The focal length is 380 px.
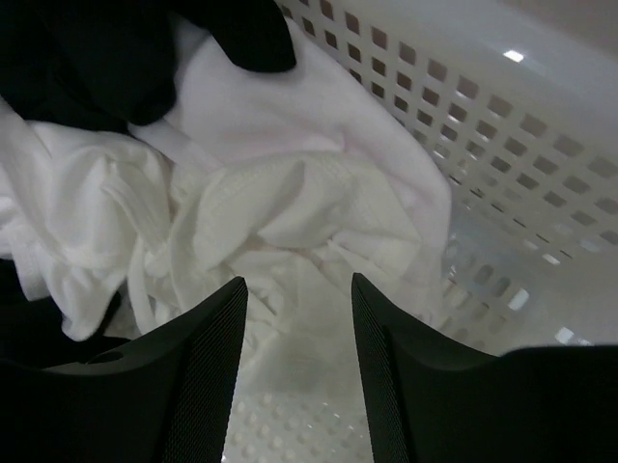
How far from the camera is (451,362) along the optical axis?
6.8 cm

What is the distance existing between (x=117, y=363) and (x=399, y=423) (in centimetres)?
5.6

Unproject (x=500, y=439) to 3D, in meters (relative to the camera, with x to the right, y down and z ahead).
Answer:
(0.021, 0.023, 0.042)

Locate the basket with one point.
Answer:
(501, 125)

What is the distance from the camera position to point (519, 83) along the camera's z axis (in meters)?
0.118

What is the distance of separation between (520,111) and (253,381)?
0.186 metres

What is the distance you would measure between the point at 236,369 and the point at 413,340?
0.242ft

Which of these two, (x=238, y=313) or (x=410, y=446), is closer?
(x=410, y=446)

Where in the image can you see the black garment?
[87,57]

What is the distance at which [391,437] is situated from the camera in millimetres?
85

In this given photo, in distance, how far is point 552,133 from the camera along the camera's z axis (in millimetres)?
124

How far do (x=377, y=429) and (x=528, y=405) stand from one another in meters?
0.078

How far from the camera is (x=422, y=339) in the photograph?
8.5 cm

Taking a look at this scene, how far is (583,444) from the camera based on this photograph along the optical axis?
0.096 ft

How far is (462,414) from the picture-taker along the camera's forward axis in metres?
0.050

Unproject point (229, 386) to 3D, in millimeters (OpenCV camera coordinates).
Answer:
(-27, 49, 123)

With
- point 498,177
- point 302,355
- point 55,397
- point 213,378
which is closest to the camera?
point 55,397

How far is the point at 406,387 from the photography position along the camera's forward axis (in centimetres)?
6.9

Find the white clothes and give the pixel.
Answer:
[290,212]

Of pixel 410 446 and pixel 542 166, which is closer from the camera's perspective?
pixel 410 446
